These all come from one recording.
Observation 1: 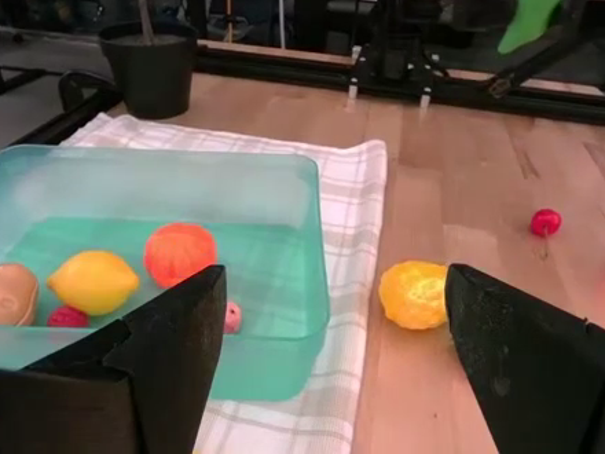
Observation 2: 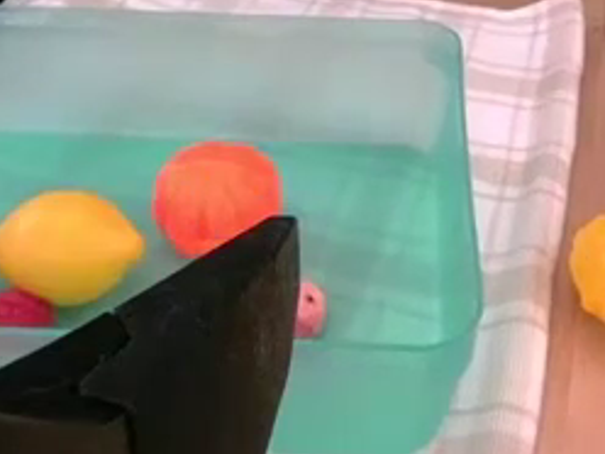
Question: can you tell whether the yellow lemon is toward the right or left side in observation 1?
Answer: left

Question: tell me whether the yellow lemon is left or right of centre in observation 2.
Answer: left

